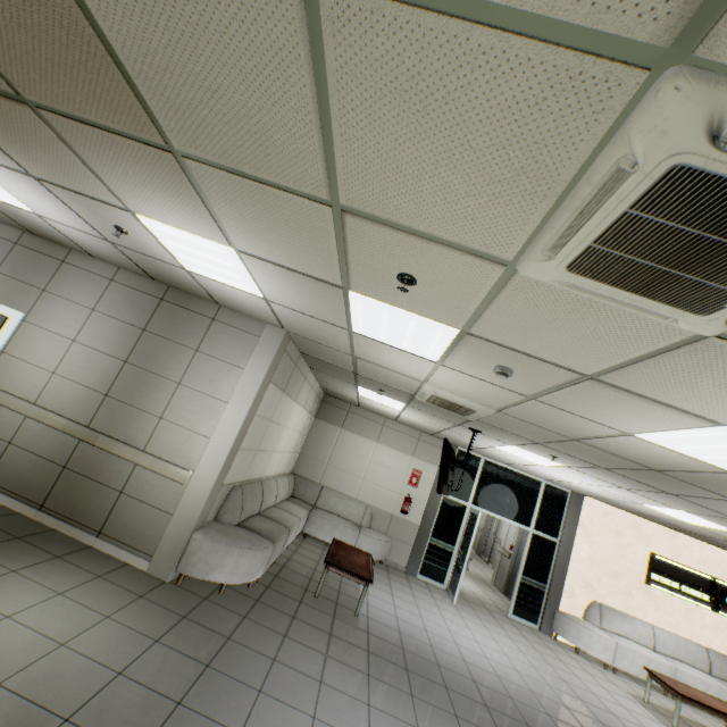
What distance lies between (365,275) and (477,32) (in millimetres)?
1646

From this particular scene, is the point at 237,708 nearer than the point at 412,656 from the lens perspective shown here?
Yes

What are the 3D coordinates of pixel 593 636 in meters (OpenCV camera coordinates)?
(4.85, 5.76, 7.66)

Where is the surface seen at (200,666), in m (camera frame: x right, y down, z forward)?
(-1.39, 2.58, 3.10)

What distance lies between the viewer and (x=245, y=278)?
3629 millimetres

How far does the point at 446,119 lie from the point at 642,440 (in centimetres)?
380

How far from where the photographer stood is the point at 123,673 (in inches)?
107

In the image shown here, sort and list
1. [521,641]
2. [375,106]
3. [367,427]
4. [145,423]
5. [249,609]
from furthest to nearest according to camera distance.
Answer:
[367,427] > [521,641] > [145,423] > [249,609] > [375,106]

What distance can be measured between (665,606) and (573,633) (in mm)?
2605

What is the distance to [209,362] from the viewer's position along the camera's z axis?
488cm

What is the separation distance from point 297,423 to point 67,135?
616cm

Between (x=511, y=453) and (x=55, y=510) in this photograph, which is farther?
(x=511, y=453)

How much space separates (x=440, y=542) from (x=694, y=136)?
9445 millimetres

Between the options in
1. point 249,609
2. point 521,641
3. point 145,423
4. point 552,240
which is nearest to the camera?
point 552,240

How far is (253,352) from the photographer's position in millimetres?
4875

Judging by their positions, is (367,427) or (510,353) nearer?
(510,353)

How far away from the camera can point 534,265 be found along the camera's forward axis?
5.74ft

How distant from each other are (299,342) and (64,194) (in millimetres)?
2962

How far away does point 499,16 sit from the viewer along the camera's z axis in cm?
97

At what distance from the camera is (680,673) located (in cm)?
740

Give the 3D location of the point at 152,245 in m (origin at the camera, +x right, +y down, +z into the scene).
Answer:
(-2.19, -1.22, 3.77)

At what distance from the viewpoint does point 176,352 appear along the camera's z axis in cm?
491

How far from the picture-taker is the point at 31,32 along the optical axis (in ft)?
5.38
